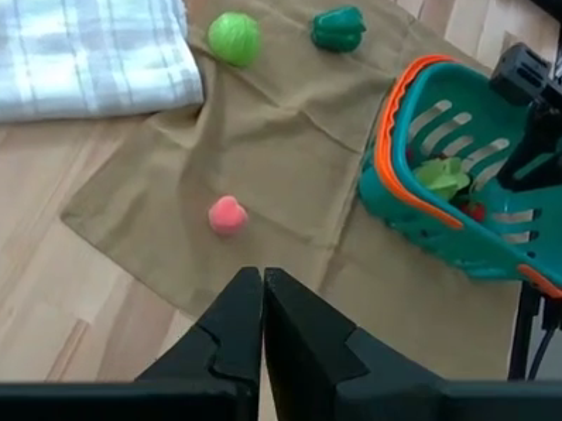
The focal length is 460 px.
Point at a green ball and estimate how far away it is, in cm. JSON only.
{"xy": [235, 38], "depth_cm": 43.0}
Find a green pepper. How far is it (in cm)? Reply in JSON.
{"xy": [339, 26], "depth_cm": 48.0}
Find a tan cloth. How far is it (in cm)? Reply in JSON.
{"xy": [263, 146], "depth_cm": 44.8}
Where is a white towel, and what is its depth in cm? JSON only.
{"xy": [24, 37], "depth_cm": 37.9}
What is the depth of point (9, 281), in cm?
34.4
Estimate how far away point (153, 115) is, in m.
0.412
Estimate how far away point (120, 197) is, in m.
0.388
